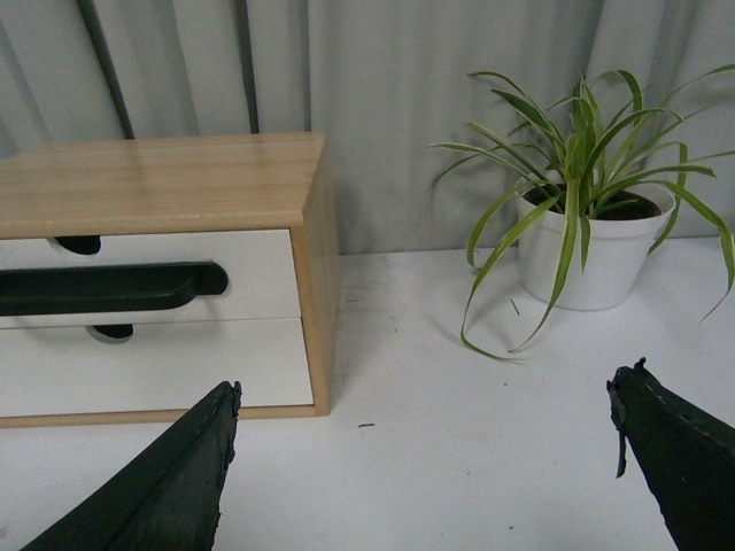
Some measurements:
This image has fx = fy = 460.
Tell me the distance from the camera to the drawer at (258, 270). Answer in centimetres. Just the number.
35.0
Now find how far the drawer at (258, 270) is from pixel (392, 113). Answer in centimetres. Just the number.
35.6
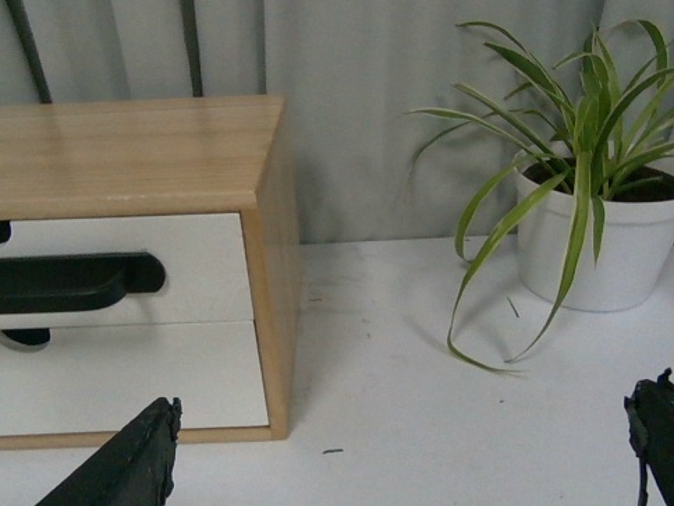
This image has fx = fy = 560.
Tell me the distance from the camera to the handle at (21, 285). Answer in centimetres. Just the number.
33.1
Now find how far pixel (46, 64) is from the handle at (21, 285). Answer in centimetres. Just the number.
35.6
